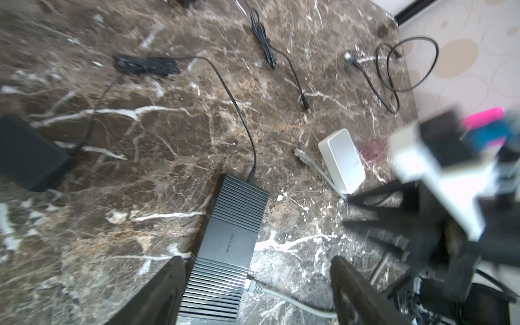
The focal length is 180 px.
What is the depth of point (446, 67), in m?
0.588
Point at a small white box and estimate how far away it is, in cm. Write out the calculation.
Position in the image: (336, 147)
Edges: (331, 134), (355, 190)
Apparent size = sqrt((355 - 331)**2 + (190 - 134)**2) = 61 px
Actual size ~ 10.8 cm
Distance from the camera = focal length * actual size / apparent size = 180 * 10.8 / 61 = 31.9 cm
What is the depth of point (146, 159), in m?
0.202
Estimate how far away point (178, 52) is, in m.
0.236
